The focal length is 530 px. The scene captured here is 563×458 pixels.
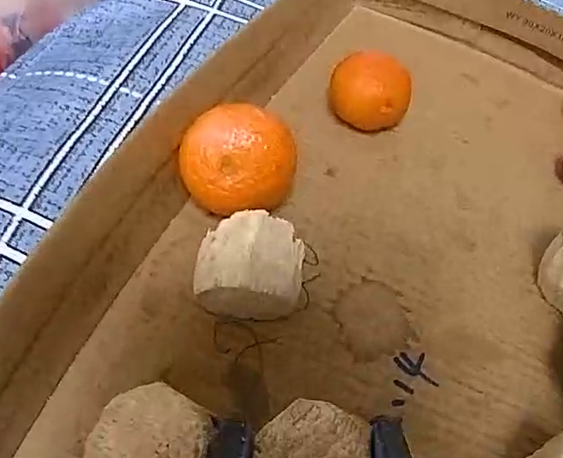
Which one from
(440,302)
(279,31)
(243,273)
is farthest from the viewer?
(279,31)

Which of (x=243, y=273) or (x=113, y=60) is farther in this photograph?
(x=113, y=60)

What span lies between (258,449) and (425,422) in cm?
5.2

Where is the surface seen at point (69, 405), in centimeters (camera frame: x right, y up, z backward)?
(-6.0, -4.7, -13.1)

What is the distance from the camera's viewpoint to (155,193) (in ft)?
0.52

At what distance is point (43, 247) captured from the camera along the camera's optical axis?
120 millimetres

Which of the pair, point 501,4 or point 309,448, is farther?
point 501,4

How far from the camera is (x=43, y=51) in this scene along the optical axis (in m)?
0.22

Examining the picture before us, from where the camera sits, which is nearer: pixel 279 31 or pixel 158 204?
pixel 158 204

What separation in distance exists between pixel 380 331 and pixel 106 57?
6.39 inches

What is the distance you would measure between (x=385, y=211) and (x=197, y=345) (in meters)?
0.08

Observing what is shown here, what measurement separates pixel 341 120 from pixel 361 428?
0.13 meters

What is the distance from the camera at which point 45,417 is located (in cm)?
12.9

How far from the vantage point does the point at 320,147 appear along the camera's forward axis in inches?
7.73

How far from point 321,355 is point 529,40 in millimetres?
201

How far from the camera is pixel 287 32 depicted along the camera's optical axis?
210mm

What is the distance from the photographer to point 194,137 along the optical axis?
0.15 m

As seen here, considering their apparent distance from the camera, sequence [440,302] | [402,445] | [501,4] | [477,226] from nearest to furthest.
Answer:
[402,445] < [440,302] < [477,226] < [501,4]

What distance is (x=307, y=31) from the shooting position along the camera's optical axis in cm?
22.7

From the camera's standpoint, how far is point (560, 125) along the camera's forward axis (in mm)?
226

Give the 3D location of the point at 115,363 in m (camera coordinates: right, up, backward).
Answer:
(-0.047, -0.037, -0.140)

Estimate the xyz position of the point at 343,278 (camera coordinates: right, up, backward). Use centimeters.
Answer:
(1.9, -1.5, -16.1)

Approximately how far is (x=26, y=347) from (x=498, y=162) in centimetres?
18.3
